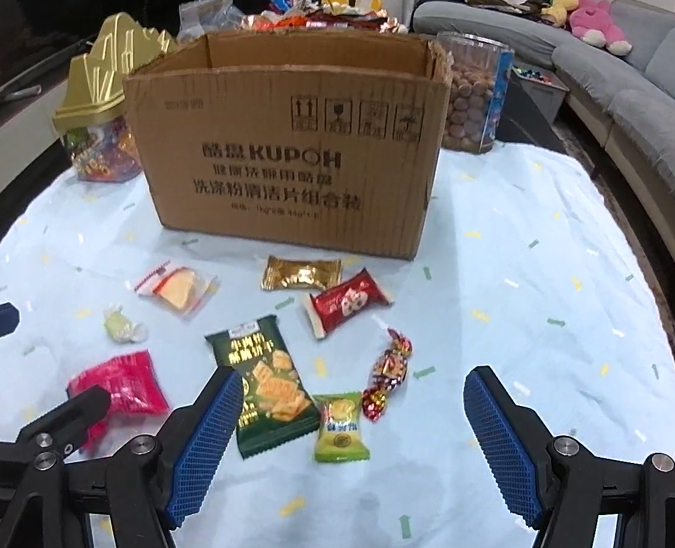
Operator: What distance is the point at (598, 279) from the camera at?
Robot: 28.3 centimetres
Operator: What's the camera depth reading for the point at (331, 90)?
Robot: 20.2 centimetres
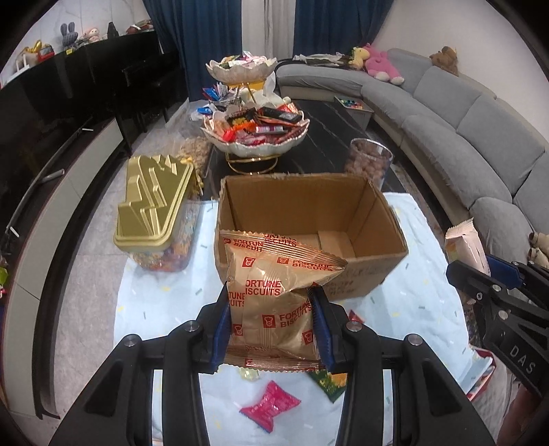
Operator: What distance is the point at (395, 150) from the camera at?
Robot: 133.6 centimetres
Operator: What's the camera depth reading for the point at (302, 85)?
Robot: 149.6 centimetres
